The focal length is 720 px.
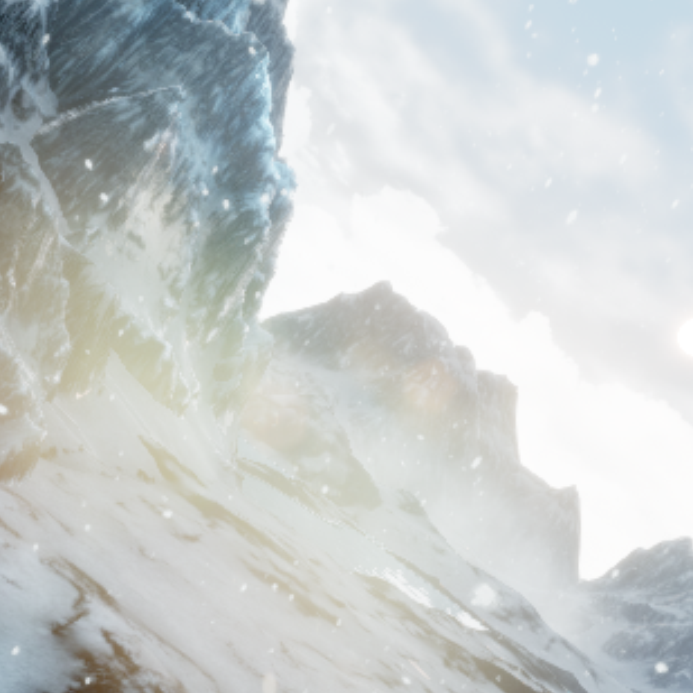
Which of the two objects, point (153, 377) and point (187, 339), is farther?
point (187, 339)

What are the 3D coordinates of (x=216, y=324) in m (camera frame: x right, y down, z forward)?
(-5.17, -0.77, 28.87)

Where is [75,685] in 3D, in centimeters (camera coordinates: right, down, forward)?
(-259, 326, 669)

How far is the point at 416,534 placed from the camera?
5536 centimetres

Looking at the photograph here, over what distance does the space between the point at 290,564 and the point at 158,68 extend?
19.2 m

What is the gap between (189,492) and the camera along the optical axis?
58.4 ft

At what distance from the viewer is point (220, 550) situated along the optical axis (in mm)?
15008

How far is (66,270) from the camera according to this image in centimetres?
1626

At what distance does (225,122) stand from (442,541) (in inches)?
1643

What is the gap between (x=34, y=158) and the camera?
22512 millimetres

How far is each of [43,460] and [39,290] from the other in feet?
11.1

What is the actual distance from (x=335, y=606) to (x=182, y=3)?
79.1ft

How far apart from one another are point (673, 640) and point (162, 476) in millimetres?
71316

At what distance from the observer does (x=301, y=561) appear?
60.2 feet

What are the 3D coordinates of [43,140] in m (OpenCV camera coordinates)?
(-9.32, -6.24, 22.90)

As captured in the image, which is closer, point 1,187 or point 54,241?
point 1,187

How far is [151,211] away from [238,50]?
7.92 metres

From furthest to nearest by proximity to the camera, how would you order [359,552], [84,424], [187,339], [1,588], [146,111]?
[359,552]
[187,339]
[146,111]
[84,424]
[1,588]

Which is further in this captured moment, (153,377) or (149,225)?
(149,225)

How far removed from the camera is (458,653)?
810 inches

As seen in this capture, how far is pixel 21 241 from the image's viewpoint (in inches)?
534

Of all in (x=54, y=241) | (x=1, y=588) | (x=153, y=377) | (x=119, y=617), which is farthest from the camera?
(x=153, y=377)

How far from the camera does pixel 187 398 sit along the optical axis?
79.5 ft
